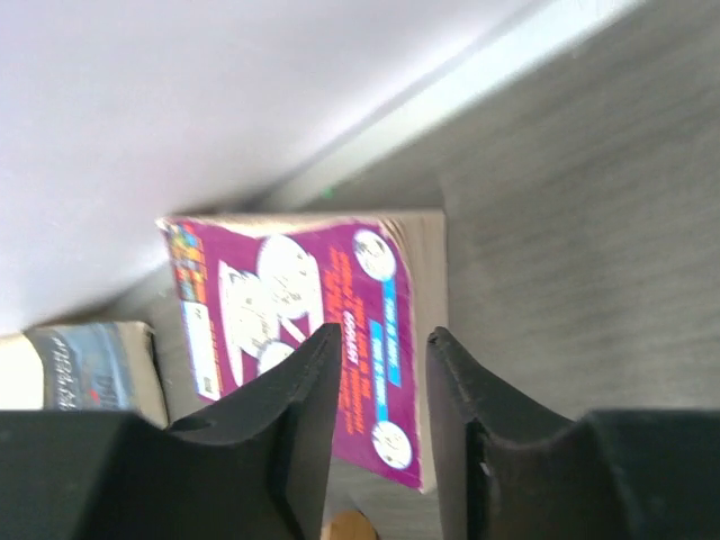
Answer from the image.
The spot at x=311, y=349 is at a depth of 4.7 inches.
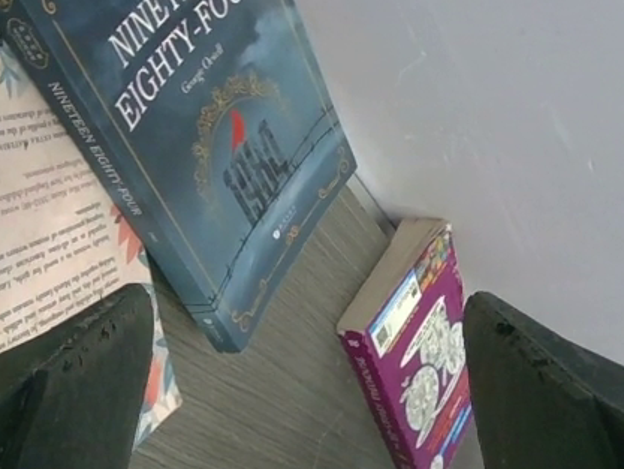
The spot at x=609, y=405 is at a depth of 3.0 inches.
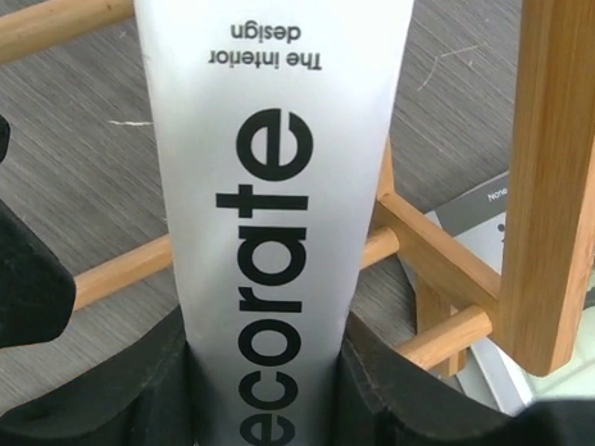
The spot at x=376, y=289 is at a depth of 13.1 inches.
